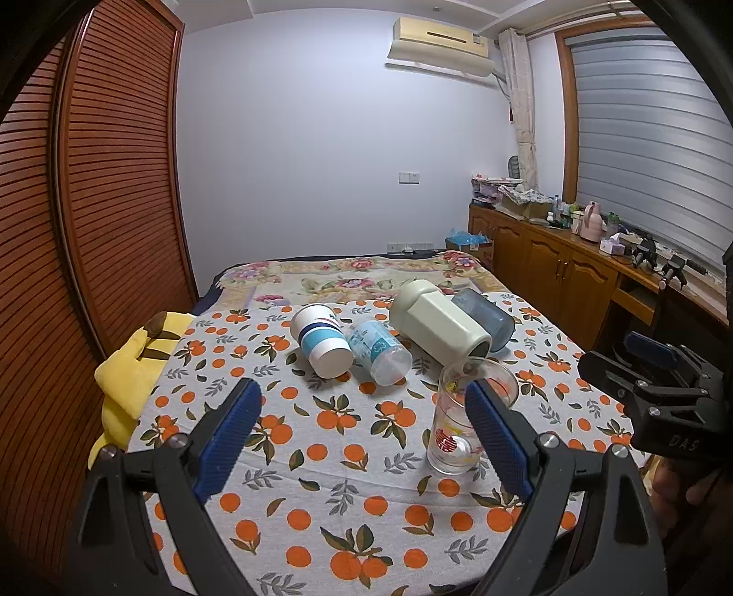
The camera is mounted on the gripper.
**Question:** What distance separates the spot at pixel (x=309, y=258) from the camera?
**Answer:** 1.57m.

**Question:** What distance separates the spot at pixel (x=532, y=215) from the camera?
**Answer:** 1.62m.

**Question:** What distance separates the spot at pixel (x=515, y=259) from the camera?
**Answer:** 1.78m.

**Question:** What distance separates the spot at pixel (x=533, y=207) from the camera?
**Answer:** 1.60m.

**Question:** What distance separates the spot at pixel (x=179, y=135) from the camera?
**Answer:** 1.56m.

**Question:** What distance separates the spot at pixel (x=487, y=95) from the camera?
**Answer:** 1.85m.

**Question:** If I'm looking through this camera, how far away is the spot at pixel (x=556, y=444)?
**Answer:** 0.06m.

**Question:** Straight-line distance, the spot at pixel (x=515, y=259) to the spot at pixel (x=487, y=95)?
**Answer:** 1.59m.

